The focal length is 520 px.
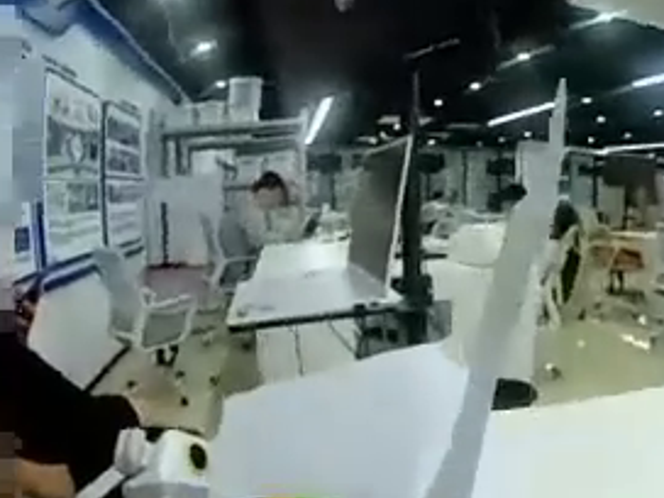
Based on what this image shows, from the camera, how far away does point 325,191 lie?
15.548 feet

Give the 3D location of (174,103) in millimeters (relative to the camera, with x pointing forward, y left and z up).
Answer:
(4921, 1631, 1486)

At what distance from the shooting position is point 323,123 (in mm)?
4734

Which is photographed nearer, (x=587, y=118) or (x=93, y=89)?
(x=93, y=89)

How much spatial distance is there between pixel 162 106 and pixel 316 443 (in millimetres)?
4788

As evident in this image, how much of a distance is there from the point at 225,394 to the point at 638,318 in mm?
3254

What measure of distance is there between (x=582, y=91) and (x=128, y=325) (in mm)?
4432

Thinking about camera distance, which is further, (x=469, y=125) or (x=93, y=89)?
(x=469, y=125)

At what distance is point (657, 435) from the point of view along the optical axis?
0.529 meters

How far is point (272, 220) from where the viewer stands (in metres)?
3.813

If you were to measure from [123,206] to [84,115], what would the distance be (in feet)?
3.163

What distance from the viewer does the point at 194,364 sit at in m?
3.214

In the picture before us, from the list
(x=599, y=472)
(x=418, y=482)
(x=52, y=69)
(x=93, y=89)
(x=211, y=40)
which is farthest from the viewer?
(x=211, y=40)

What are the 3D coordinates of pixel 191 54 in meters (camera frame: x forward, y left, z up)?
(4.447, 1.364, 1.811)

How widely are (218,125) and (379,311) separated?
4.252 metres

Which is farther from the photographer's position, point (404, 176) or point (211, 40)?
point (211, 40)

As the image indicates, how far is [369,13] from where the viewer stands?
0.788m

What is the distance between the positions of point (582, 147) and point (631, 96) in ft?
2.562

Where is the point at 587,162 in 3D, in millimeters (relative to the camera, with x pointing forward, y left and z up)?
(4542, -2418, 924)

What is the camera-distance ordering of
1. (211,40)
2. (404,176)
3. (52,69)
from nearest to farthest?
(404,176) < (52,69) < (211,40)

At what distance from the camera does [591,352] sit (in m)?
3.023

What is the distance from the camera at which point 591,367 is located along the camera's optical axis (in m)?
2.759

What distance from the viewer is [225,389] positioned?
109.43 inches
